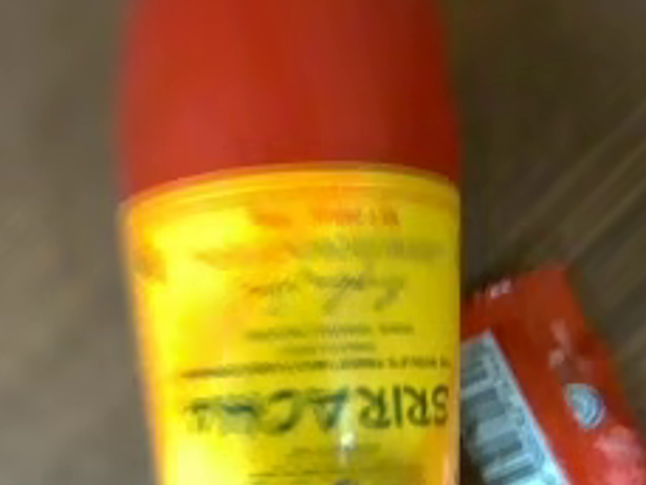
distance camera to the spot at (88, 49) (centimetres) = 24.5
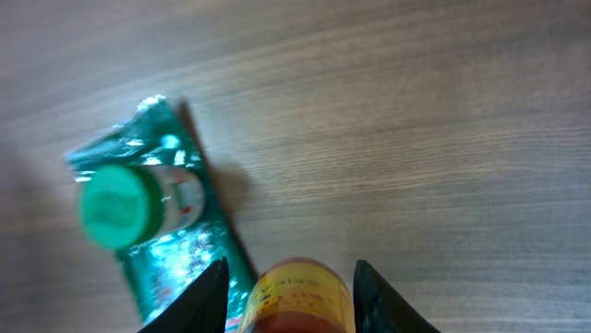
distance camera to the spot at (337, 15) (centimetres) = 28.0
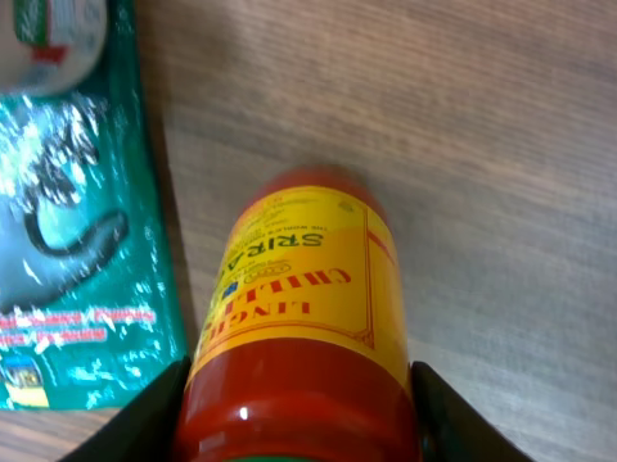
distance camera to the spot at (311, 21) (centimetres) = 16.3
